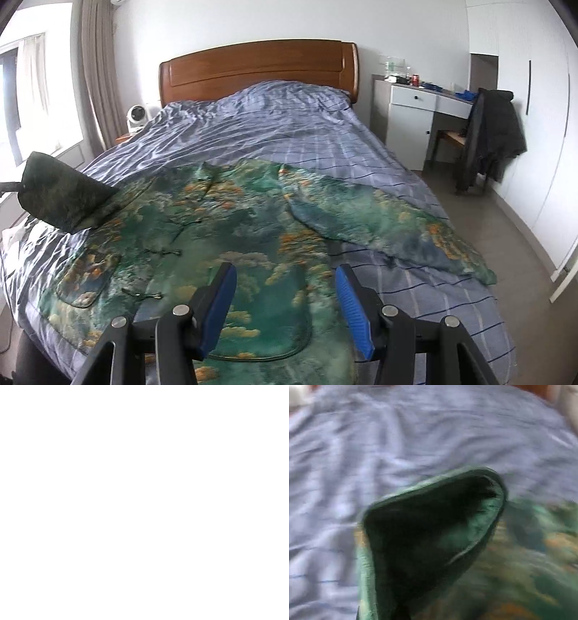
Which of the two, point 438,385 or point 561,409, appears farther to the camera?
point 561,409

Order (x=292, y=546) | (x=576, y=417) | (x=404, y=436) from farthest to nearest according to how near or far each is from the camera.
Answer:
(x=576, y=417)
(x=404, y=436)
(x=292, y=546)

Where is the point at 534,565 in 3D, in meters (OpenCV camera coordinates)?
(0.182, 0.101, 0.413)

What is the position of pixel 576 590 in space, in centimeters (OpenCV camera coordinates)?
(26.0, 13.6, 37.6)

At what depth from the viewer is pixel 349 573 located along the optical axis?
375 millimetres

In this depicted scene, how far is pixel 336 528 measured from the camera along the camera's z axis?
17.16 inches

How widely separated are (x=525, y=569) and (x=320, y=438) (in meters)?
0.824

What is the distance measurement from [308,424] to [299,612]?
95.3cm

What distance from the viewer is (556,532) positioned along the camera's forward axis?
20.29 inches

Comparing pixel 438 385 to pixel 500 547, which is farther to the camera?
pixel 438 385

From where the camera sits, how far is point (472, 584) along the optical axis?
35.0 cm

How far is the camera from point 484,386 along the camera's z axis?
1514mm

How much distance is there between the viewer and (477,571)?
0.368m

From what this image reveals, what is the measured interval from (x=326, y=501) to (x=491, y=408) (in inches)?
48.18

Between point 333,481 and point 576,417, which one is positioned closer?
point 333,481

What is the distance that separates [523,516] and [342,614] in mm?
410

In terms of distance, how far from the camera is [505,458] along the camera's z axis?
870 millimetres

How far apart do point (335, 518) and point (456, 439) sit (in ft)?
2.119

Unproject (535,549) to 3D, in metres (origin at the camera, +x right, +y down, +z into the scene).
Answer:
(0.199, 0.080, 0.454)

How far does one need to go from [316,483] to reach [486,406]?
1.178 meters

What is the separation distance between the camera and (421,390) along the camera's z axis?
5.005 ft

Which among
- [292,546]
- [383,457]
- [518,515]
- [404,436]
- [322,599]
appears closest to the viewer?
[322,599]

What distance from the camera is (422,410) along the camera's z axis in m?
1.348
